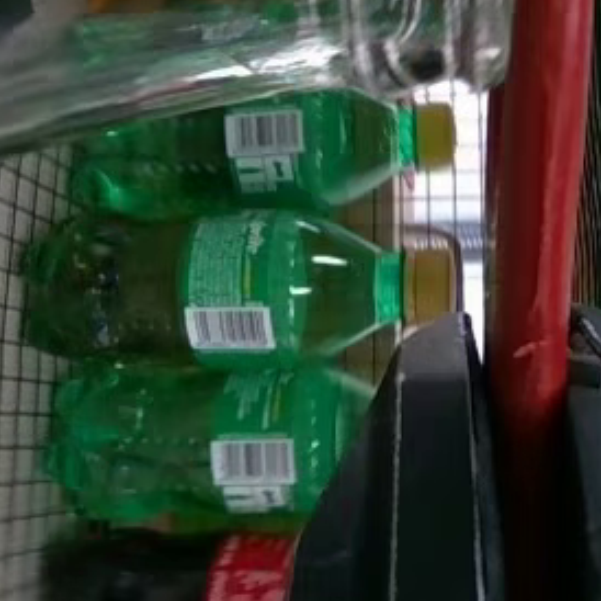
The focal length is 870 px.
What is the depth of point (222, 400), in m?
0.326
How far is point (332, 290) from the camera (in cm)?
31.6
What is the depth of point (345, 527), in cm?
6.4
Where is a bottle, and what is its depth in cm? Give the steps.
Pixel: (246, 290)
Opposite edges: (27, 290), (452, 290)
Span in pixels = 452 − 27 = 425 px
Actual span ≈ 15.8 cm
Depth = focal length × actual span / span in pixels = 870 × 15.8 / 425 = 32.3 cm
